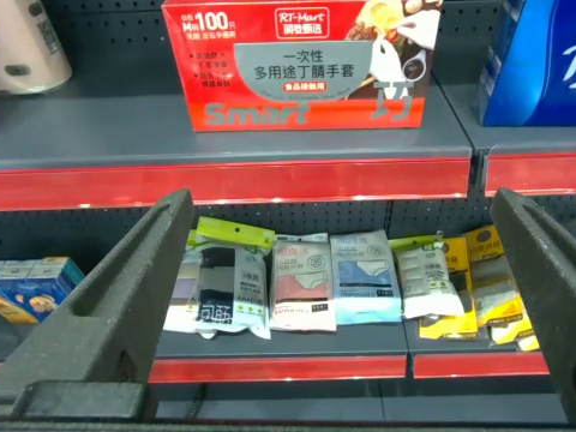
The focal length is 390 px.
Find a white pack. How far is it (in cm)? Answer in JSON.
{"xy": [301, 287], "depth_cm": 74.1}
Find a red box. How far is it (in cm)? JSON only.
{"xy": [293, 65], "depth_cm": 36.4}
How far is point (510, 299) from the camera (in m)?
0.721
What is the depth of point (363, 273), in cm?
75.8
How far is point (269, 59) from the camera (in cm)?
36.0
